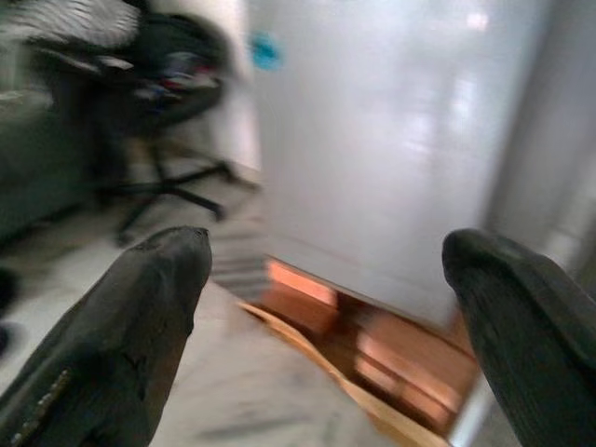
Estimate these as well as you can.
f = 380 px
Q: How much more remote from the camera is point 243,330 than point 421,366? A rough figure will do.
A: 0.30 metres.
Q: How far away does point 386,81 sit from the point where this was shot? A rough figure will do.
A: 0.57 metres.
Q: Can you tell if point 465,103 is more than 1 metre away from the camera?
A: No.
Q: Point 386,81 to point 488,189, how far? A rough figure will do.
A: 0.22 metres.
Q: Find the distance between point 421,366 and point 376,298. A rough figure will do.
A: 0.16 metres.
